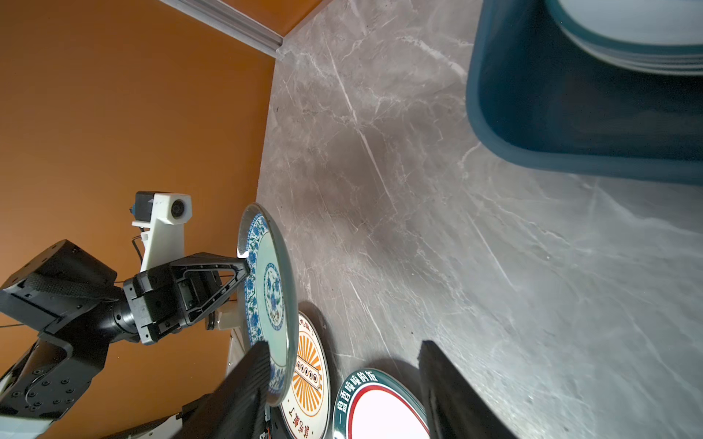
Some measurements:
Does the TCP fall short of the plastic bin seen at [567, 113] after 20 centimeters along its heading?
nope

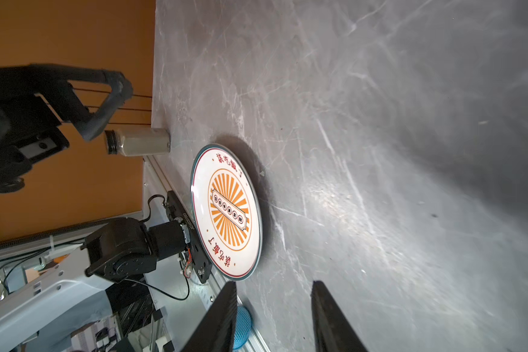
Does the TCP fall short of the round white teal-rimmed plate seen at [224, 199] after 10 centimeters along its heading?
yep

